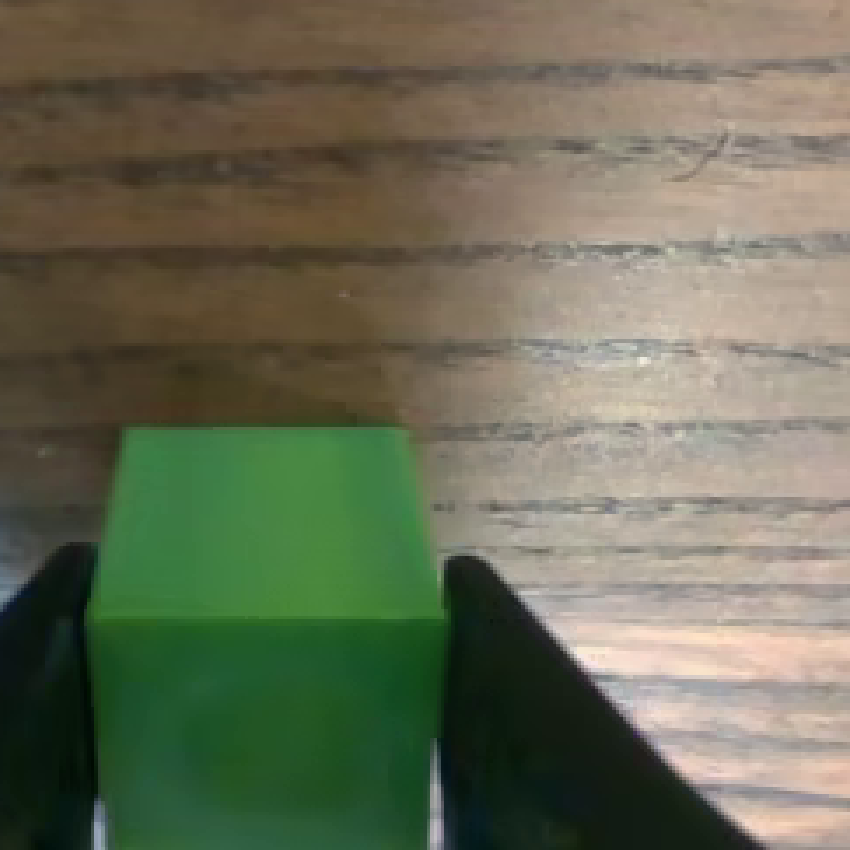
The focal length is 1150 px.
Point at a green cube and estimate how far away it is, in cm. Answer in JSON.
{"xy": [264, 631], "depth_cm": 8.2}
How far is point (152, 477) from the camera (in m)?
0.097
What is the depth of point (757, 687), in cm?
12.1
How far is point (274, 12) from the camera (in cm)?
9.5
